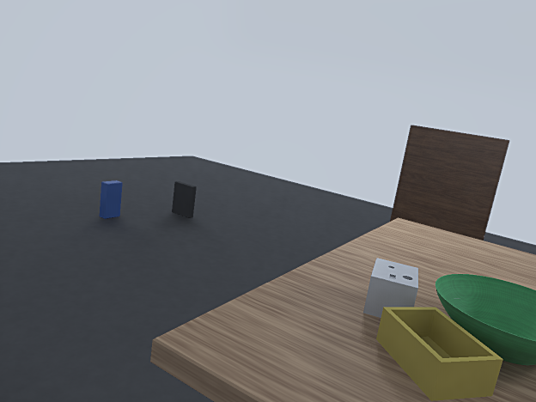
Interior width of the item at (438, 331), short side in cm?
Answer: 6 cm
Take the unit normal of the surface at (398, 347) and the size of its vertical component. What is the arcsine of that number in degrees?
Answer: 0°
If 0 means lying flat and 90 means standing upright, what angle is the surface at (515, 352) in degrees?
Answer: 46°
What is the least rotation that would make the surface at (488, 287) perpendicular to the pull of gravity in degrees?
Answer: 55°
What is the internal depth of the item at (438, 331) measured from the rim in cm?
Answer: 4 cm
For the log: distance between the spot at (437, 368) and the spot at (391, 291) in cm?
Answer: 16 cm
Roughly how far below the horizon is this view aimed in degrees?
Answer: 13°
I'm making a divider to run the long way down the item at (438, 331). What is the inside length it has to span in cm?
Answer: 10 cm
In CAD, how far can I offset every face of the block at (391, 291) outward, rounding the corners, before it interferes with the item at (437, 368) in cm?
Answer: 3 cm
